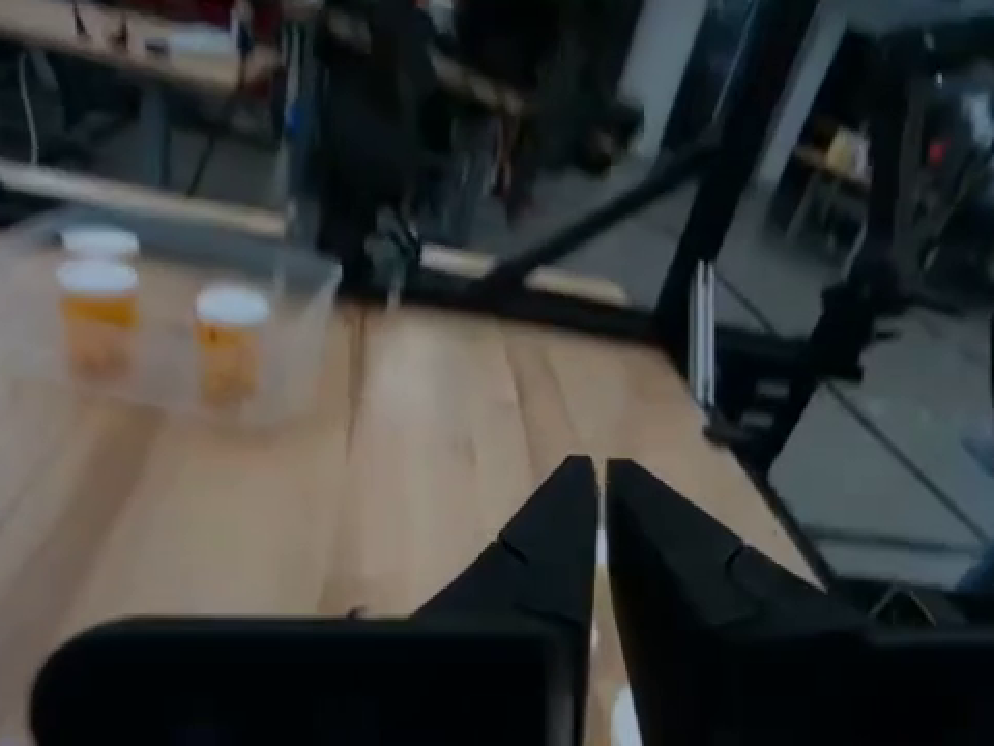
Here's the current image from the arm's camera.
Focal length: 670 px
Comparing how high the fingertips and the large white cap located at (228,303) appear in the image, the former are lower.
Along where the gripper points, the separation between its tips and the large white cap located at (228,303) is 34.6 centimetres.
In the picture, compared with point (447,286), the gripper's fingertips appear lower.
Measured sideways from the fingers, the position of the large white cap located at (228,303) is 22.9 centimetres to the left.
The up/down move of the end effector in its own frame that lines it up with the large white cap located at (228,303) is 5.0 centimetres down.
